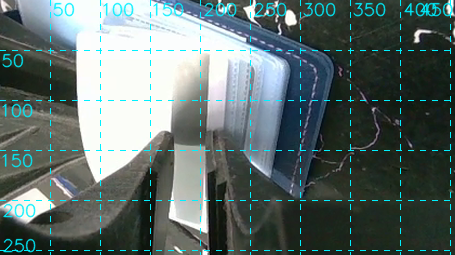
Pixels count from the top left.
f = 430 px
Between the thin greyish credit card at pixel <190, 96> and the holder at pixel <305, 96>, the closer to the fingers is the thin greyish credit card.
